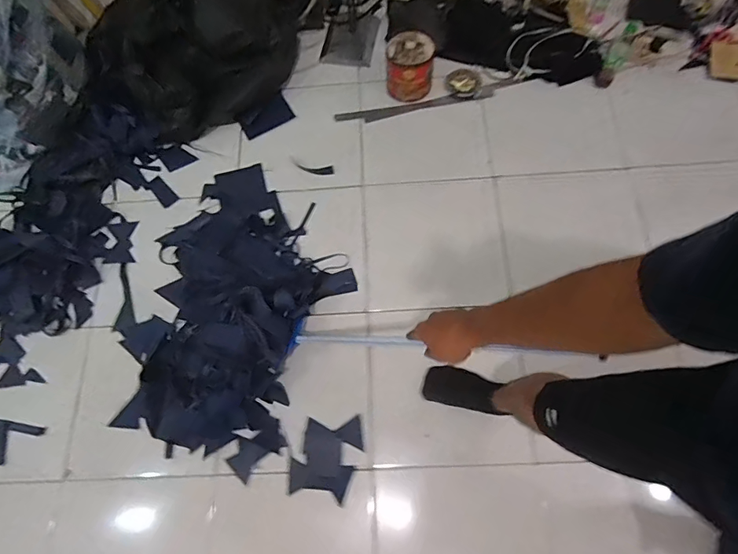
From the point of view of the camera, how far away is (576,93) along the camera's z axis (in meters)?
1.419

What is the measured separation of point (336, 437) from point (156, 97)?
3.794ft

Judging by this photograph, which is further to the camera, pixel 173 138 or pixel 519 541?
pixel 173 138

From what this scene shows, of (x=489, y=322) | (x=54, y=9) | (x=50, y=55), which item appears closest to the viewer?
(x=489, y=322)

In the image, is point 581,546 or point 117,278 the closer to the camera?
point 581,546

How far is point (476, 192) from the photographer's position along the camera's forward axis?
133.1 centimetres

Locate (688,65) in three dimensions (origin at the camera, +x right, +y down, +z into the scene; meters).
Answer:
(1.050, -0.697, 1.412)

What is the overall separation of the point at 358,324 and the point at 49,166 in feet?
3.422

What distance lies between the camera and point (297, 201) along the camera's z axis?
1.336 m

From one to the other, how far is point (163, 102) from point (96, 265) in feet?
1.778

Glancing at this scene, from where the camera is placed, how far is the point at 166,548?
1.087 metres

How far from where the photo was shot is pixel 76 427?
1.175 m

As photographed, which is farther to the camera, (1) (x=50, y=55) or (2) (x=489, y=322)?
(1) (x=50, y=55)

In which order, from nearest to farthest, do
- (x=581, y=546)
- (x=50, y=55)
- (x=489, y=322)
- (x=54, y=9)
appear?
(x=489, y=322), (x=581, y=546), (x=50, y=55), (x=54, y=9)

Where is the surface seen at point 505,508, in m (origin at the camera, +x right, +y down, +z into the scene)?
(0.334, 0.564, 1.079)

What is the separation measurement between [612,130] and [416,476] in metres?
1.219

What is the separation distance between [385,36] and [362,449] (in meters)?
1.269

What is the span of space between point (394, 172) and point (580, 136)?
62.7 cm

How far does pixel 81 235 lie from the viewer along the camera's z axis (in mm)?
1288

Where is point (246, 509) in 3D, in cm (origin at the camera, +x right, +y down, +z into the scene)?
(-29.8, 56.5, 108.5)

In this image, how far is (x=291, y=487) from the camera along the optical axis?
1.092 meters

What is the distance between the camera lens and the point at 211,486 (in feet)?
3.631

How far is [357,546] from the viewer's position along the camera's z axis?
3.474 ft
